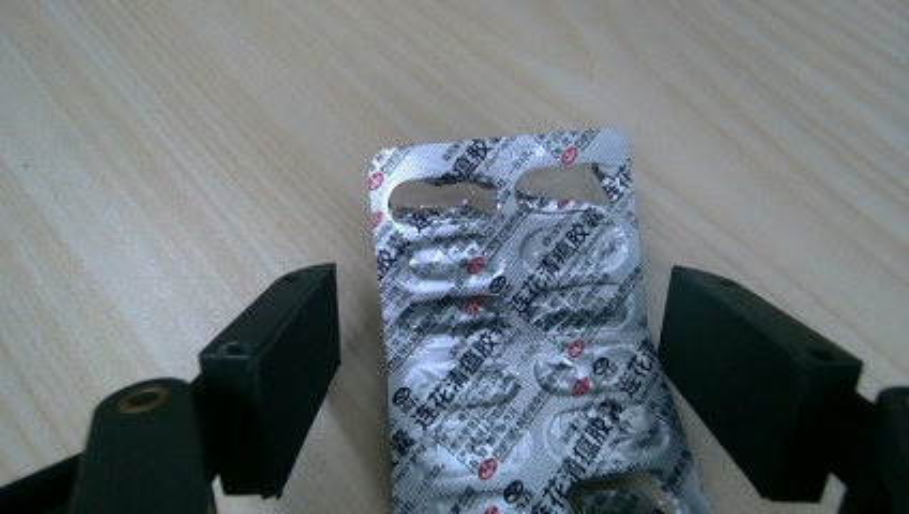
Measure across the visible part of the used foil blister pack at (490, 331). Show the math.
Real size ~ 5.7 cm
Endpoints: (385, 339), (646, 321)
Apparent size = sqrt((646 - 385)**2 + (339 - 321)**2) = 262 px
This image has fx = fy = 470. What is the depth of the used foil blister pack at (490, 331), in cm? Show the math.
Depth = focal length * real size / apparent size = 470 * 5.7 / 262 = 10.2 cm
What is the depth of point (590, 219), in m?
0.10
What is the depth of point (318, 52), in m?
0.13
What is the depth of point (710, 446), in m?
0.10
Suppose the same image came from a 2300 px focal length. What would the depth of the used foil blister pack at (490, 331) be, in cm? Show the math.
Depth = focal length * real size / apparent size = 2300 * 5.7 / 262 = 50.0 cm
